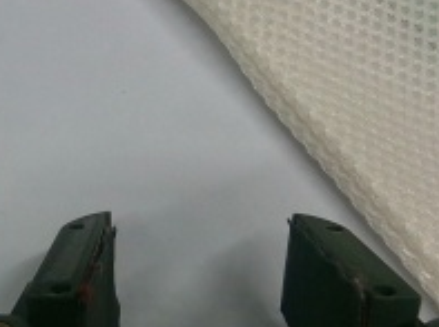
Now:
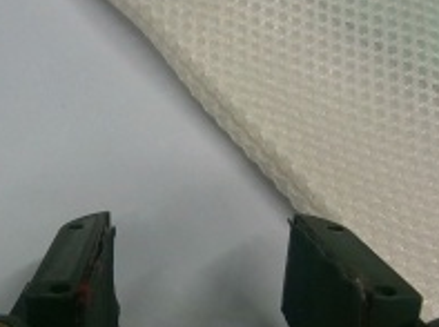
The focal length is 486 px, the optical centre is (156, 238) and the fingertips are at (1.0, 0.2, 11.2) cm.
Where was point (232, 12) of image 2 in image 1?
[301, 7]
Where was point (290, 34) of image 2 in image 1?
[357, 33]
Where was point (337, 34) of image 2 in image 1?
[405, 36]
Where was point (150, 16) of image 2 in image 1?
[216, 7]
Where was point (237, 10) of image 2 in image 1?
[305, 5]
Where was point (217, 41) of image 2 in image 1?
[283, 35]
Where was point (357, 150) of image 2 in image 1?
[420, 153]
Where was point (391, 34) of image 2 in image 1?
out of view
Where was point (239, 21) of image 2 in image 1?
[307, 16]
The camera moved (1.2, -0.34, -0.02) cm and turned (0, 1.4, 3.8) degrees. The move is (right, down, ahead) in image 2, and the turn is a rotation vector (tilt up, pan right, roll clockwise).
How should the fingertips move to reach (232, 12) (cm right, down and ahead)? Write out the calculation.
Same point in image 1: (301, 7)
Lens distortion: small
Corrected for the turn = (301, 7) rotated by (0, -1.4, -3.8) degrees = (273, 0)
Disparity in x = 273 - 232 = 41 px
Pixels from centre = 273 - 156 = 117 px
Depth = (focal length · move right - pixels from centre · move ahead) / disparity = (486 · 1.2 - 117 · (-0.02)) / 41 = (583.2 - (-2.34)) / 41 = 585.54 / 41 = 14.3 cm
Right of the camera = (x - centre x) · depth / focal length = (232 - 156) · 14.3 / 486 = 2.2 cm
Down from the camera = (y - centre y) · depth / focal length = (12 - 238) · 14.3 / 486 = -6.6 cm
From the fingertips = (right, down, depth) - fingertips = (2.2, -6.6, 14.3) - (1.0, 0.2, 11.2) = (1.2, -6.8, 3.1) cm
If I closed now, would that point be between the fingertips? no
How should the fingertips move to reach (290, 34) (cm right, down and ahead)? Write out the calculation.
Same point in image 1: (357, 33)
Lens distortion: small
Corrected for the turn = (357, 33) rotated by (0, -1.4, -3.8) degrees = (329, 23)
Disparity in x = 329 - 290 = 39 px
Pixels from centre = 329 - 156 = 173 px
Depth = (focal length · move right - pixels from centre · move ahead) / disparity = (486 · 1.2 - 173 · (-0.02)) / 39 = (583.2 - (-3.46)) / 39 = 586.66 / 39 = 15.0 cm
Right of the camera = (x - centre x) · depth / focal length = (290 - 156) · 15.0 / 486 = 4.1 cm
Down from the camera = (y - centre y) · depth / focal length = (34 - 238) · 15.0 / 486 = -6.3 cm
From the fingertips = (right, down, depth) - fingertips = (4.1, -6.3, 15.0) - (1.0, 0.2, 11.2) = (3.1, -6.5, 3.8) cm
If I closed now, would that point be between the fingertips? no
